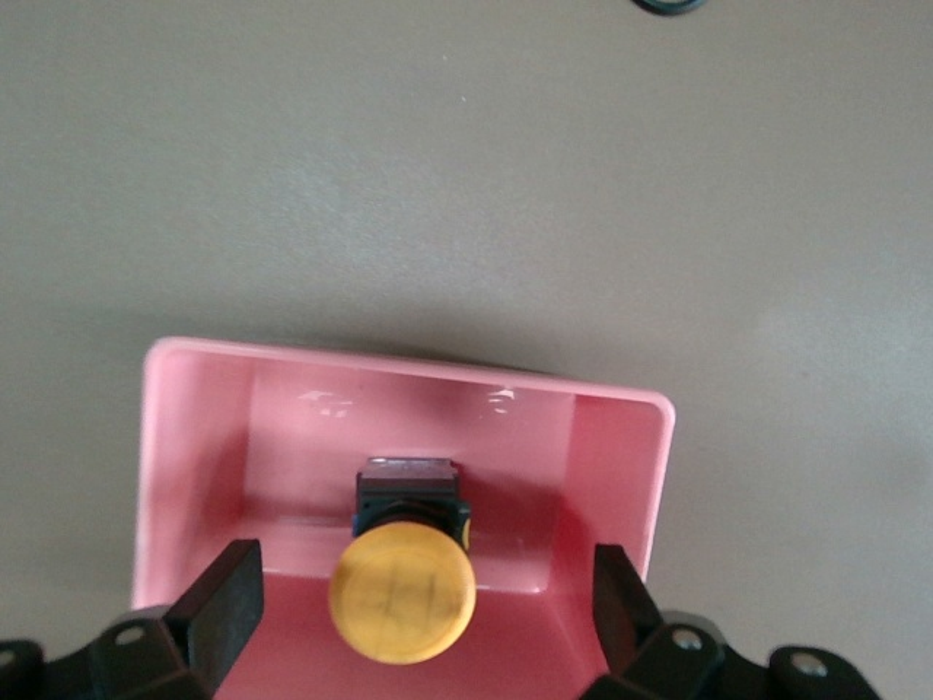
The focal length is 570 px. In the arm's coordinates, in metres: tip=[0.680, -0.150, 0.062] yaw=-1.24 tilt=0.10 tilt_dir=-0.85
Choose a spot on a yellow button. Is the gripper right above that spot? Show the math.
Yellow button: at (401, 594)
Going straight down, the gripper lands at: (432, 557)
Error right in the picture ≈ -0.010 m
Error up in the picture ≈ -0.003 m
Picture right, in the arm's axes = (cos(yaw), sin(yaw)) = (cos(-1.24), sin(-1.24)) = (0.325, -0.946)
Picture up, in the arm's axes = (-sin(yaw), cos(yaw)) = (0.946, 0.325)
Move = error right × picture right + error up × picture up = -0.010 × (0.325, -0.946) + (-0.003) × (0.946, 0.325) = (-0.006, 0.008) m
Target = tip + move = (0.680, -0.150) + (-0.006, 0.008) = (0.674, -0.142) m
Length of the move = √((-0.006)² + 0.008²) = 0.010 m
Lined up (within 0.02 m)? 0.010 < 0.02, so yes
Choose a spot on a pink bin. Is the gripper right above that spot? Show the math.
Pink bin: at (292, 422)
Going straight down, the gripper lands at: (432, 557)
Error right in the picture ≈ -0.053 m
Error up in the picture ≈ 0.029 m
Picture right, in the arm's axes = (cos(yaw), sin(yaw)) = (cos(-1.24), sin(-1.24)) = (0.325, -0.946)
Picture up, in the arm's axes = (-sin(yaw), cos(yaw)) = (0.946, 0.325)
Move = error right × picture right + error up × picture up = -0.053 × (0.325, -0.946) + 0.029 × (0.946, 0.325) = (0.010, 0.060) m
Target = tip + move = (0.680, -0.150) + (0.010, 0.060) = (0.690, -0.090) m
Length of the move = √(0.010² + 0.060²) = 0.061 m
Lined up (within 0.02 m)? 0.061 ≥ 0.02, so no
